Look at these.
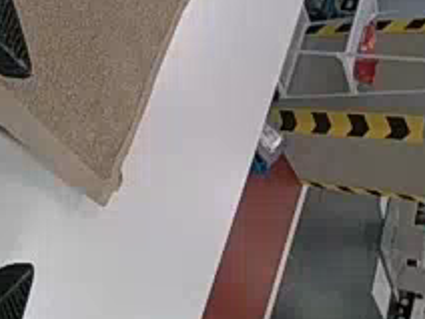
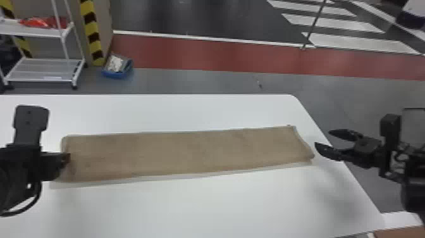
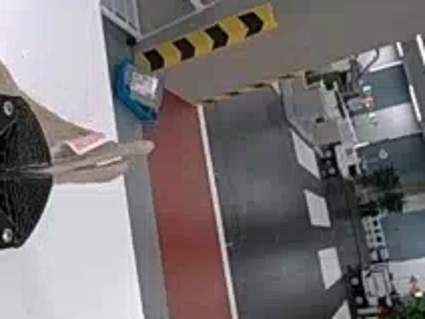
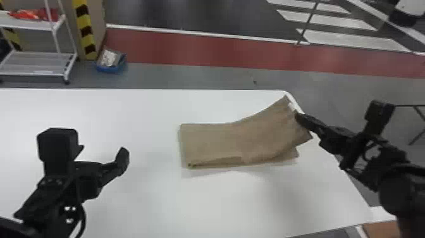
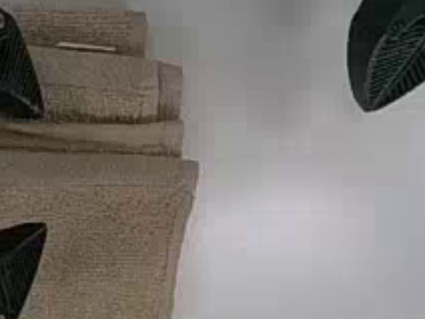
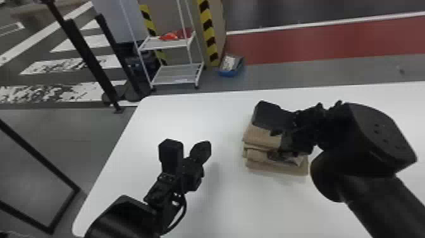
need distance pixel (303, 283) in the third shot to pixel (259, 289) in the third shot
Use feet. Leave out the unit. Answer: 5.5
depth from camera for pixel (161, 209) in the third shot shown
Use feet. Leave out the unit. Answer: 7.8
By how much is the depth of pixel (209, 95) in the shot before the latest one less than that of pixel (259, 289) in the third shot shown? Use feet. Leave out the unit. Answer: 10.8
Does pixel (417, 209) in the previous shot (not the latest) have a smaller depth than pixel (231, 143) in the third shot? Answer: yes
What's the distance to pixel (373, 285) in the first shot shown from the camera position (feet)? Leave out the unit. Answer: 19.9
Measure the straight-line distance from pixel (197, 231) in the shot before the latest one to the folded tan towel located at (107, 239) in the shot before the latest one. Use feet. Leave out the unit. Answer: 0.3
